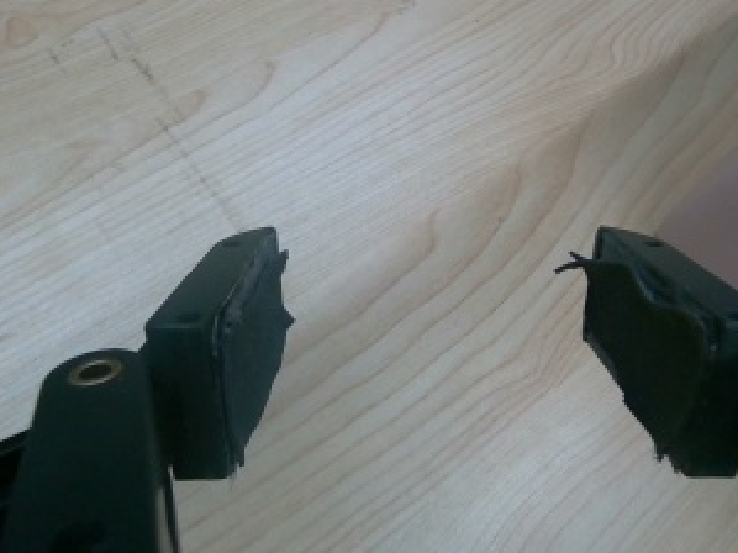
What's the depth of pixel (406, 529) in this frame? around 176 millimeters
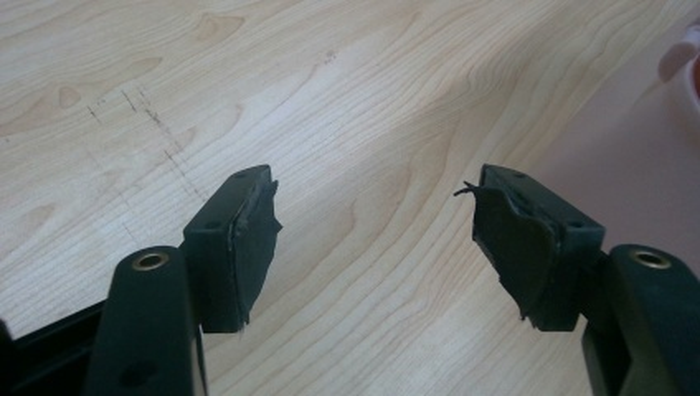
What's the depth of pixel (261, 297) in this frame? around 189 millimeters
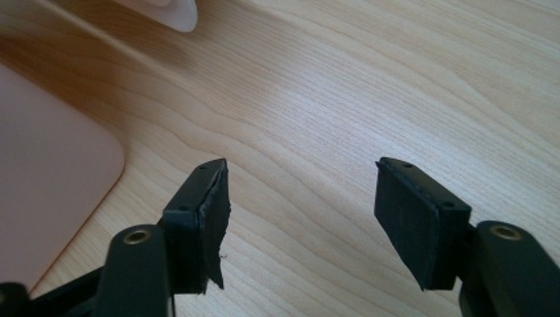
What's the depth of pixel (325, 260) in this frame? around 147 millimeters
